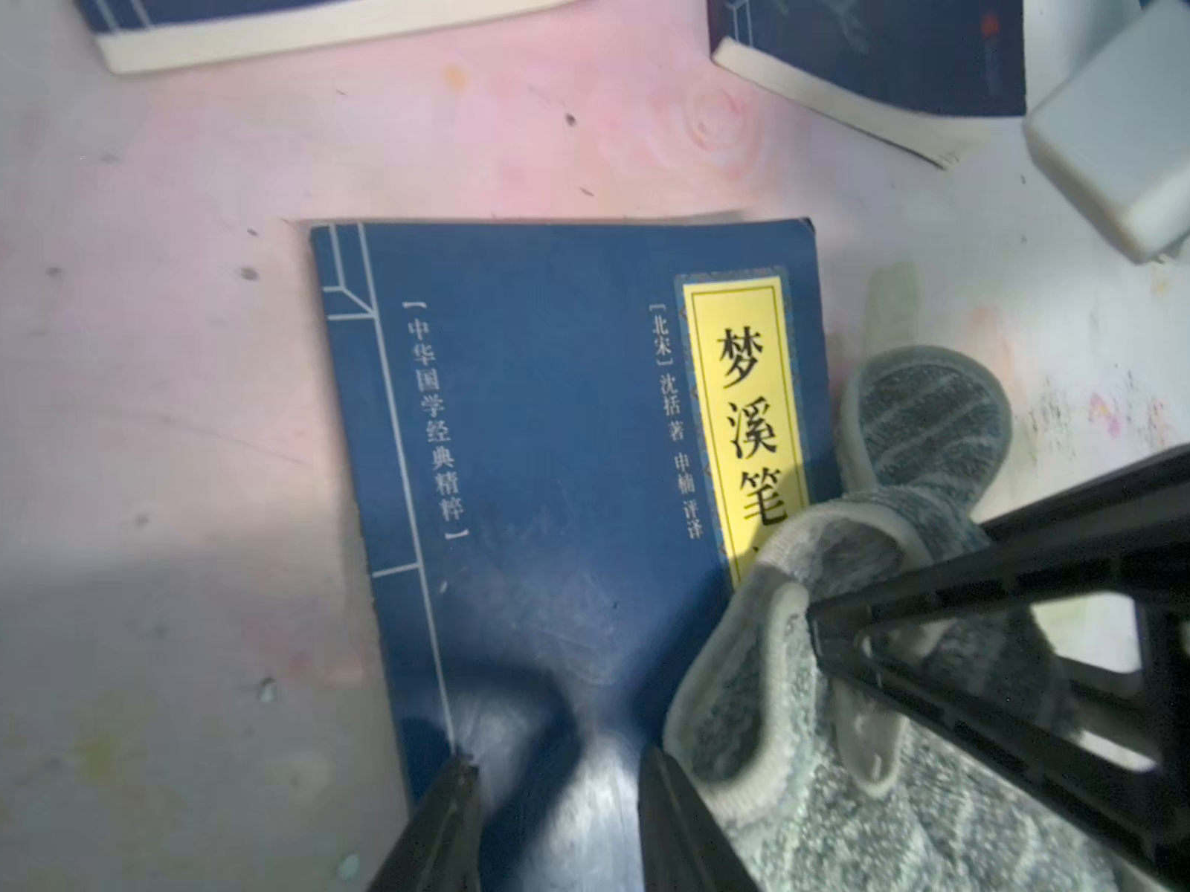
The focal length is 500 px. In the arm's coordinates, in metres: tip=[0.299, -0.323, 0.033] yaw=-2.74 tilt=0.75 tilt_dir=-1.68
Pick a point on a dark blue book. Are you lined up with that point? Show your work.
Dark blue book: pixel (150, 35)
Where the gripper would land, going straight down: (535, 742)
Gap right in the image: about -0.078 m
Gap up in the image: about 0.126 m
Image right, in the arm's axes = (cos(yaw), sin(yaw)) = (cos(-2.74), sin(-2.74)) = (-0.920, -0.391)
Image up, in the arm's axes = (-sin(yaw), cos(yaw)) = (0.391, -0.920)
Move = gap right * image right + gap up * image up = -0.078 * (-0.920, -0.391) + 0.126 * (0.391, -0.920) = (0.121, -0.085) m
Goal = tip + move = (0.299, -0.323) + (0.121, -0.085) = (0.420, -0.408) m
Length of the move = sqrt(0.121^2 + (-0.085)^2) = 0.148 m
Lined up (within 0.02 m)? 0.148 >= 0.02, so no
